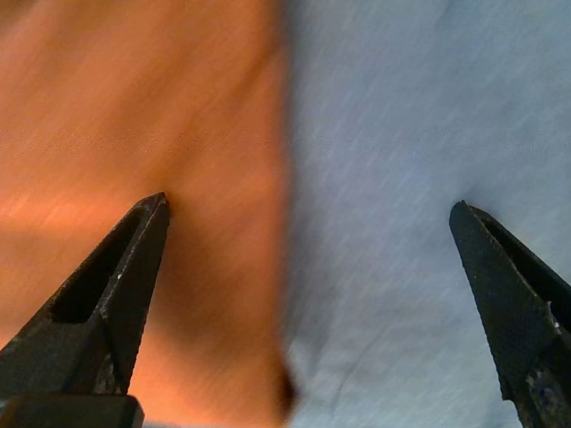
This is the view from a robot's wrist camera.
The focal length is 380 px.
In this picture, how far from the camera is the brown cloth at column 75, row 148?
A. 65 mm B. 122 mm
B
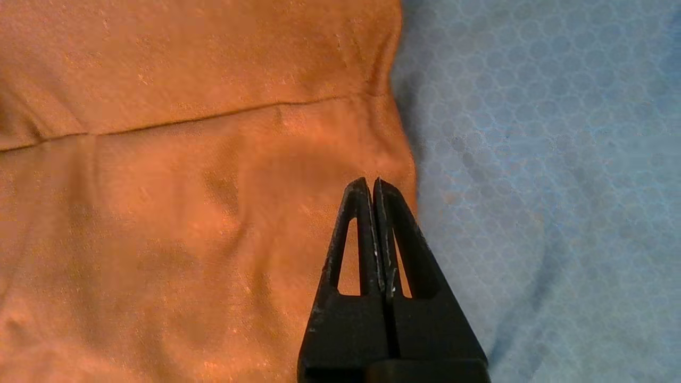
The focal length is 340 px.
In this picture, how far from the camera is the fabric at column 159, row 186?
A. 150 mm B. 61 mm C. 95 mm
A
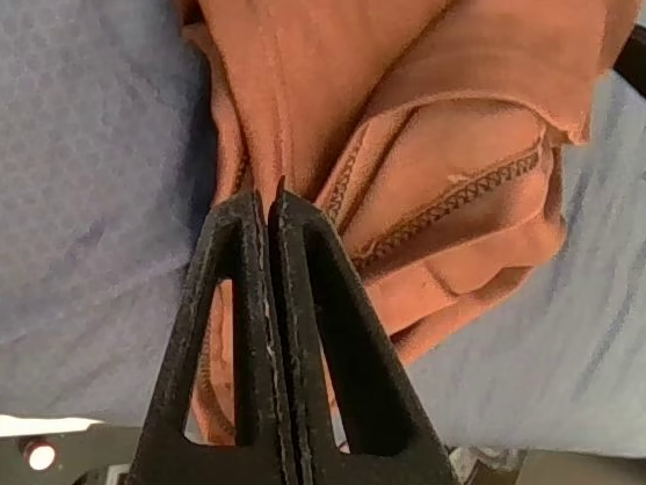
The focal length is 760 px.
In this picture, how far from the camera is the garment at column 418, row 48?
A. 487 mm B. 302 mm
B
